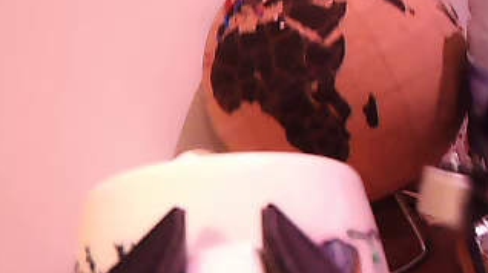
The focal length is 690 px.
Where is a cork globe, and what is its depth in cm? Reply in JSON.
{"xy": [333, 59], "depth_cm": 54.1}
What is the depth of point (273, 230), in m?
0.119
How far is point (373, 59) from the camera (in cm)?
54.0
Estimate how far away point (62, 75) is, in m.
0.604
